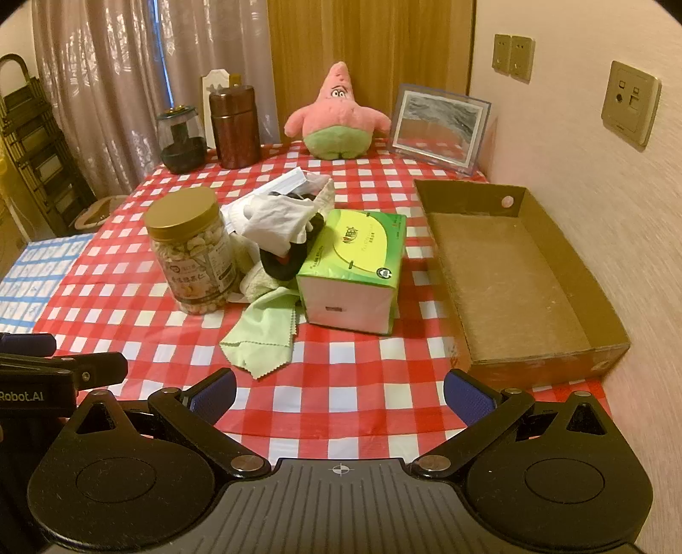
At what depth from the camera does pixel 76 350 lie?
13.40 inches

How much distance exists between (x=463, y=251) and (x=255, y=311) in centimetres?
30.6

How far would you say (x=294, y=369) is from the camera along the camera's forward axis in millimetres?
326

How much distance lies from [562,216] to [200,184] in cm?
71.8

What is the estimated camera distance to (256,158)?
71.4cm

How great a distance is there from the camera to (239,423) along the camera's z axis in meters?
0.283

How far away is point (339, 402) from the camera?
0.984ft

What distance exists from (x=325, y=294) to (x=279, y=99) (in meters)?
0.656

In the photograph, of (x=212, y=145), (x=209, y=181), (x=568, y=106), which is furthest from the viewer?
(x=212, y=145)

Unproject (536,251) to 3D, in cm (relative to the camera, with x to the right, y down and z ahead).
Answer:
(31.9, -7.1, 44.7)

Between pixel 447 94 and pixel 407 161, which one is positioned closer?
pixel 447 94

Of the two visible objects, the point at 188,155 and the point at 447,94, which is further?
the point at 188,155

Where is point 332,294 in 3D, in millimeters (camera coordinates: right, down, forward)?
(-8, 0, 322)

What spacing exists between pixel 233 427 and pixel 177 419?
23.1 cm

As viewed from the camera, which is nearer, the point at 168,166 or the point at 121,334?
the point at 121,334

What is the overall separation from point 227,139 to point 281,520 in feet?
2.534

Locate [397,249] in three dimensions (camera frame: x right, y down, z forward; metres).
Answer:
(0.060, -0.047, 0.330)

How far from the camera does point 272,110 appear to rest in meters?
1.443

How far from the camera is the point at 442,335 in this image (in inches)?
13.74

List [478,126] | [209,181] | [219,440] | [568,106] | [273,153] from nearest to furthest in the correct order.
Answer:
[219,440]
[568,106]
[478,126]
[209,181]
[273,153]

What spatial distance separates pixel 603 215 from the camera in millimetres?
289

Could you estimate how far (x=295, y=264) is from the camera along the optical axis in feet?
1.116

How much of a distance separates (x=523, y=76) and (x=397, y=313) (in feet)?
1.607
